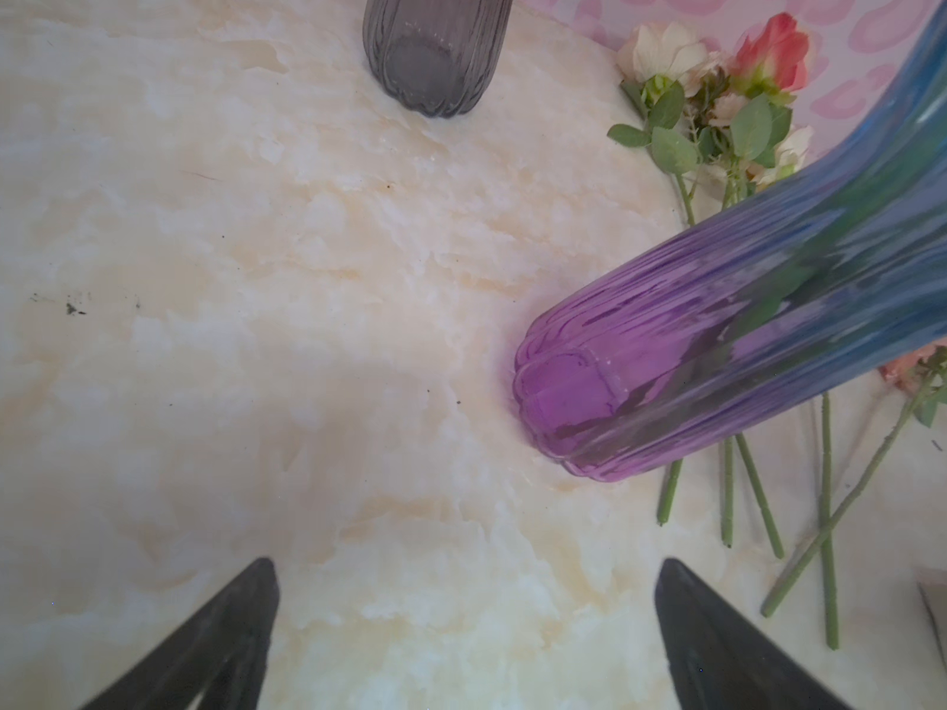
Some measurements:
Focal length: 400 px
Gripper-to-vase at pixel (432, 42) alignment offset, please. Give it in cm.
1.7 to the left, 14.6 up

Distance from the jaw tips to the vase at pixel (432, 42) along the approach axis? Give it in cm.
27.8

